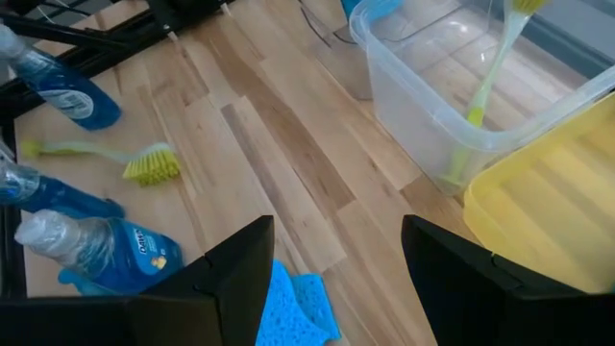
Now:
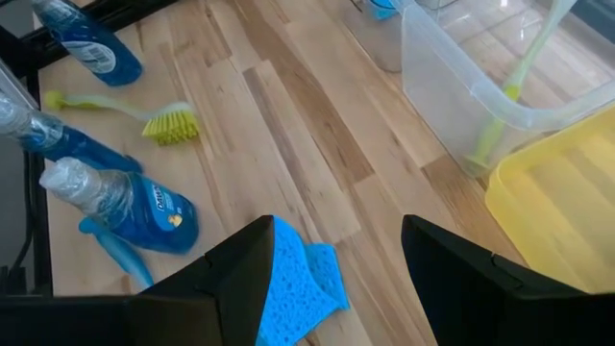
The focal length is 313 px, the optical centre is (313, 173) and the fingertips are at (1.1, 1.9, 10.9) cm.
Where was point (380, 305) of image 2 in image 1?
[371, 331]
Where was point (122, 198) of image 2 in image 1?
[102, 246]
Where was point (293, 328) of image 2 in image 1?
out of view
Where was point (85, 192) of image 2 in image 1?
[63, 244]
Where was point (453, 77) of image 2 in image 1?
[417, 105]
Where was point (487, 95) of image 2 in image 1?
[450, 122]
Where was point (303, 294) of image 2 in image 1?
[292, 328]
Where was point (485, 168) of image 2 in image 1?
[460, 186]
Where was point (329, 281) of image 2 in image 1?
[318, 311]
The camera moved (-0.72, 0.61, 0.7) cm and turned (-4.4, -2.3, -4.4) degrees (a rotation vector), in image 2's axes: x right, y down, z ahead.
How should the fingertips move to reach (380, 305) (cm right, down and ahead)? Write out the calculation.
In image 1: (371, 331)
Lens distortion: small
Without the rotation = (371, 331) rotated by (4.4, 2.3, 4.4) degrees = (371, 307)
Parallax in x = 371 - 380 = -9 px, too small to triangulate
Depth by eye ~ 30.3 cm
Right of the camera = (x - centre x) * depth / focal length = (380 - 313) * 30.3 / 313 = 6.5 cm
Down from the camera = (y - centre y) * depth / focal length = (305 - 173) * 30.3 / 313 = 12.8 cm
From the fingertips = (right, down, depth) - fingertips = (6.5, 12.8, 30.3) - (1.1, 1.9, 10.9) = (5.4, 10.9, 19.4) cm
If I closed now, would that point be between the fingertips? no
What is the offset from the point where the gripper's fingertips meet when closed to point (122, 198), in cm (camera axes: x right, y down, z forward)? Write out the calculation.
In image 1: (102, 246)
Lens distortion: small
Without the rotation = (102, 246) rotated by (4.4, 2.3, 4.4) degrees = (118, 204)
Parallax in y = 204 - 198 = 6 px, too small to triangulate
Depth by eye ~ 26.0 cm
Right of the camera ~ -16.1 cm
Down from the camera ~ 2.1 cm
From the fingertips = (right, down, depth) - fingertips = (-16.1, 2.1, 26.0) - (1.1, 1.9, 10.9) = (-17.2, 0.2, 15.1) cm
If I closed now, would that point be between the fingertips? no
